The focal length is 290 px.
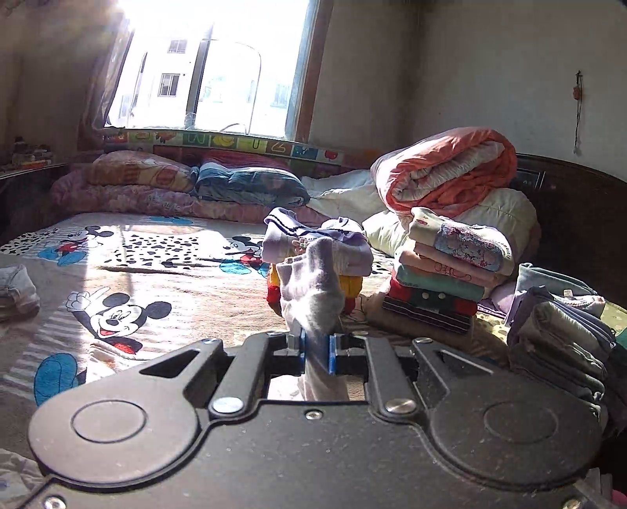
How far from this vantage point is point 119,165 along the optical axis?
1.151m

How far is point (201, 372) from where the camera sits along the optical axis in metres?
0.075

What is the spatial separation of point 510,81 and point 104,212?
2.073 metres

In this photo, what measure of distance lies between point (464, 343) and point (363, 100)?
1761 mm

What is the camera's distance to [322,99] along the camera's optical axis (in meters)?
1.715

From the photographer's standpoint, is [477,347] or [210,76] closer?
[477,347]

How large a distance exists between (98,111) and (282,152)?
1174 millimetres

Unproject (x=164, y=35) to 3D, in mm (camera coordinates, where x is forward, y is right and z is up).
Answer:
(1296, -962, 1386)

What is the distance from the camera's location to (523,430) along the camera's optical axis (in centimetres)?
4.4

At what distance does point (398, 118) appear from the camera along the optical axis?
1890 mm

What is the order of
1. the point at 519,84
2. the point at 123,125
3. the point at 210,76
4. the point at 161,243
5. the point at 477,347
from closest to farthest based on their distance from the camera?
1. the point at 477,347
2. the point at 161,243
3. the point at 519,84
4. the point at 123,125
5. the point at 210,76

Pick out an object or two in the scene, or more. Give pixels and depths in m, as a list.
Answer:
- rolled orange quilt (447, 172): 0.949 m

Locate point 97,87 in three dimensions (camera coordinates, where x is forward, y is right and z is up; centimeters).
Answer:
(110.4, -122.9, 93.4)

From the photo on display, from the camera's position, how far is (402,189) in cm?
100.5

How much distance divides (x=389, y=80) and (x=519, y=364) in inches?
78.40

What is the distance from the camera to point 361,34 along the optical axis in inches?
63.87

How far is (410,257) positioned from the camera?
537 millimetres

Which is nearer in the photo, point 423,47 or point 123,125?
point 123,125
